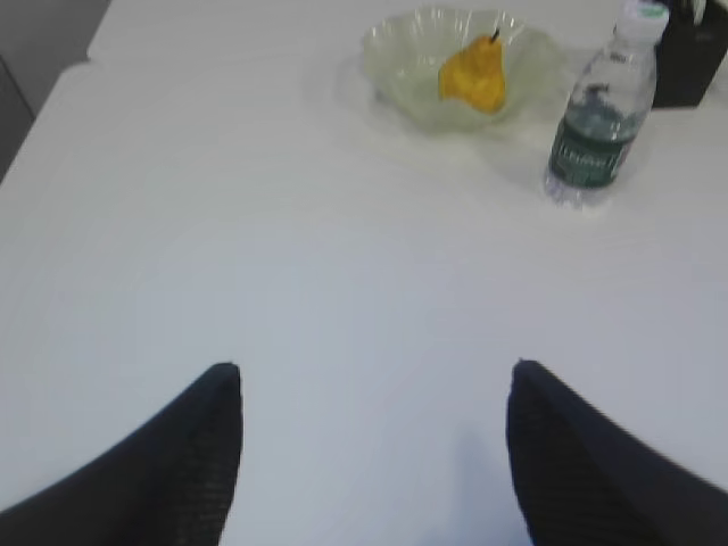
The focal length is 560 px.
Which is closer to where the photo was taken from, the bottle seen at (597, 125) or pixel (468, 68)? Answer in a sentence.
The bottle seen at (597, 125) is nearer.
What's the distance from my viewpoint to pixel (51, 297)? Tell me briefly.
Roughly 17.1 in from the viewpoint.
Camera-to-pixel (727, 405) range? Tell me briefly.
Approximately 14.9 in.
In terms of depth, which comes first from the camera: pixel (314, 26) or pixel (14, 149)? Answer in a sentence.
That's pixel (314, 26).
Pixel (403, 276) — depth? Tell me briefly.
Depth: 17.8 in.
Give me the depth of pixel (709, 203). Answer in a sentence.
I'd say 20.2 in.
